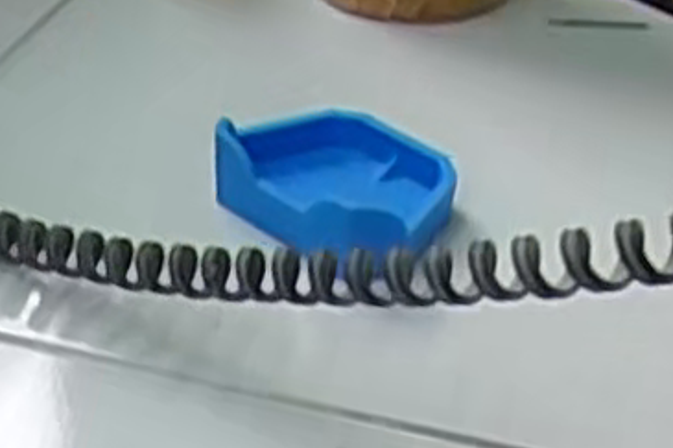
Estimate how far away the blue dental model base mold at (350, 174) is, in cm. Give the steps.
Edge pixels: (213, 178), (456, 178)
True size: about 8.0 cm
Size in pixels = 456 - 213 = 243 px
Focal length: about 1260 px
Distance from the camera = focal length * true size / size in pixels = 1260 * 8.0 / 243 = 41.5 cm
